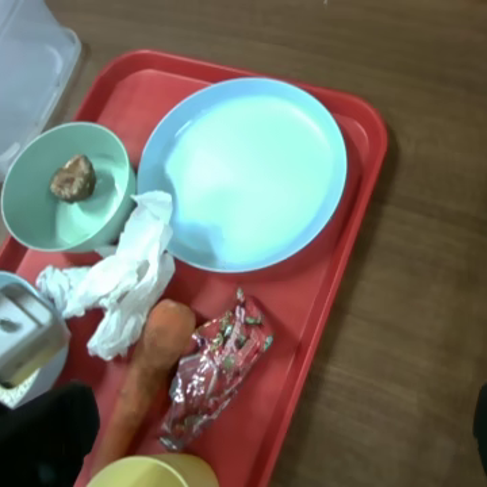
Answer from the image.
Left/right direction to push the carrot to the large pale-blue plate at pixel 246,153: right.
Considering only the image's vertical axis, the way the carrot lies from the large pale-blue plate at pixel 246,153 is down.
